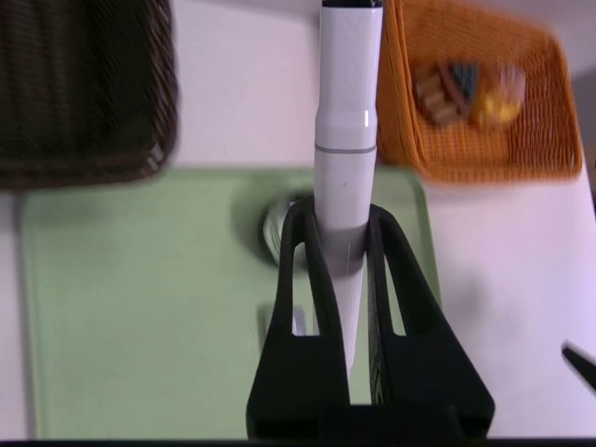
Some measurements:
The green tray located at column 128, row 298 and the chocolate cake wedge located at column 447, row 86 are 401 millimeters apart.
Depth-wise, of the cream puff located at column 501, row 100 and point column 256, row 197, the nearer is point column 256, row 197.
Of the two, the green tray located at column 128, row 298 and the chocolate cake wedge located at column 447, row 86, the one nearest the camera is the green tray.
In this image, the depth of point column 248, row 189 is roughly 364 millimeters.
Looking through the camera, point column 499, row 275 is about 513 millimeters away.
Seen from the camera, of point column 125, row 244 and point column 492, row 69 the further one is point column 492, row 69.
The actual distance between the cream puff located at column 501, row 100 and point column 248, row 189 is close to 335 millimeters.
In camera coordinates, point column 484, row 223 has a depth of 512 millimeters.
